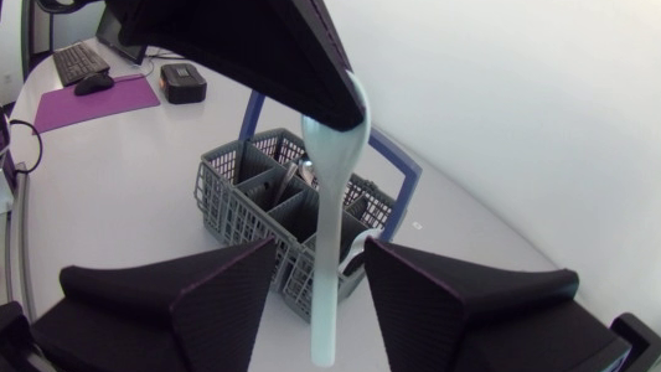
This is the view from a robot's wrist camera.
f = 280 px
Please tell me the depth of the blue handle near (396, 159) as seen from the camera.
Estimated at 0.244 meters.
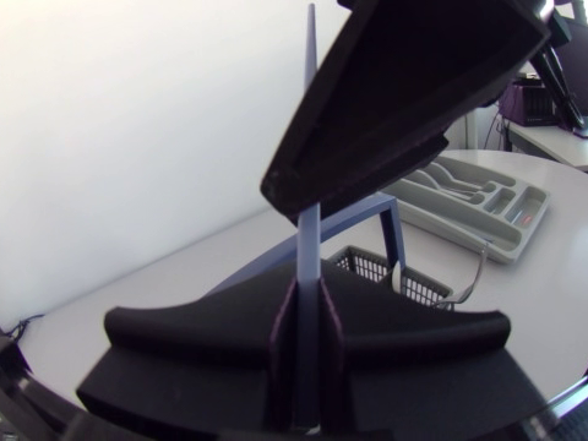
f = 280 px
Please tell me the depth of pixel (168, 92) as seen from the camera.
Estimated at 0.555 meters.
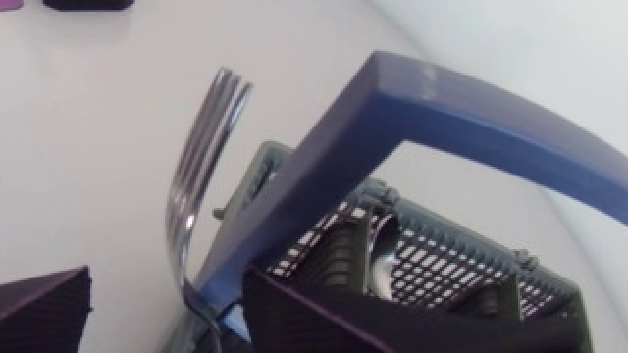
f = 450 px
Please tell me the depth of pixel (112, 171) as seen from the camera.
Estimated at 0.285 meters.
